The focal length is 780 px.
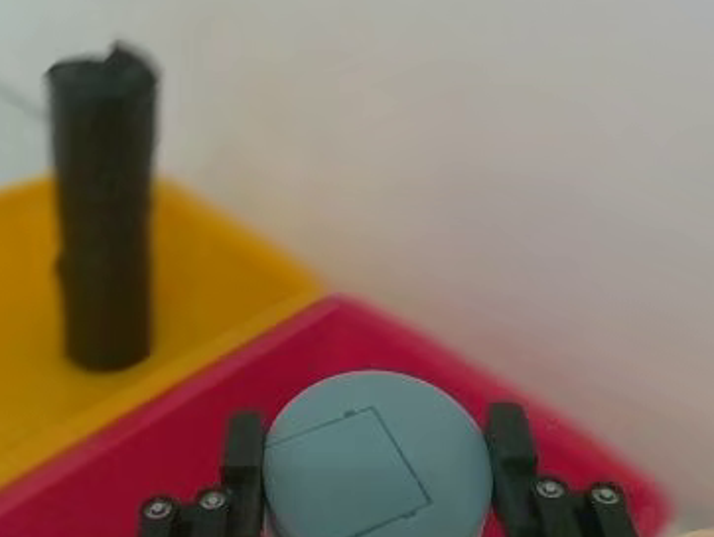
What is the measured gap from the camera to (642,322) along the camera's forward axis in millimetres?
322

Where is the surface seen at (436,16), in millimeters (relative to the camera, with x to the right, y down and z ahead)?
(35, -110, 339)

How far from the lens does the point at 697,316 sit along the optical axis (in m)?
0.303

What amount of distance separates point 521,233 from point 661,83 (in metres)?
0.094

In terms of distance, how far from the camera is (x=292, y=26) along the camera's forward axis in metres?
0.403

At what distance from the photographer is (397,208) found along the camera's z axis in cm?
39.8

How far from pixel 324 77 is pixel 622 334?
193 mm

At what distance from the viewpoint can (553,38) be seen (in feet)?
0.995

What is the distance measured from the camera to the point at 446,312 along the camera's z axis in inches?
15.90

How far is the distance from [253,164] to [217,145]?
0.033m

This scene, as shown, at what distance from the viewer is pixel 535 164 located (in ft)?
1.087

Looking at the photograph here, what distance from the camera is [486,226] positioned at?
0.362 metres

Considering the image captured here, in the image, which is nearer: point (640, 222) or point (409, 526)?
point (409, 526)

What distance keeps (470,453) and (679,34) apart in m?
0.183

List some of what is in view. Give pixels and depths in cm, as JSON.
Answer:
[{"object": "grey-blue lid", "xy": [363, 478], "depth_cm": 15.5}]

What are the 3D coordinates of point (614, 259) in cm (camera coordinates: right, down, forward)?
(10.5, -0.4, 32.0)

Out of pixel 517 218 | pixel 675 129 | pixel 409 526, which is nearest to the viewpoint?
pixel 409 526

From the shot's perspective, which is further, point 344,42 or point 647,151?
point 344,42
